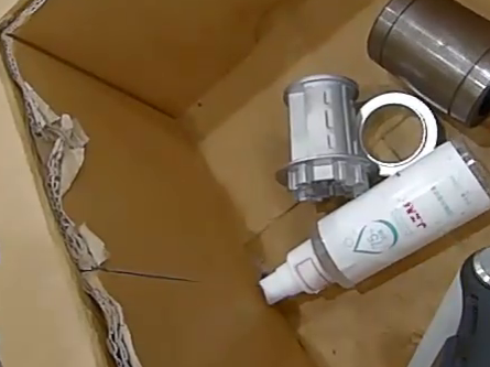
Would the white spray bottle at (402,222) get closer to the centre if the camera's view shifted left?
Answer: No.
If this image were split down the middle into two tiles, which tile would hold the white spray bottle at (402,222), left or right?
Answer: Right.
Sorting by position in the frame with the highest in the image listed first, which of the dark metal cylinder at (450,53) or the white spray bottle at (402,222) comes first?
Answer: The dark metal cylinder.
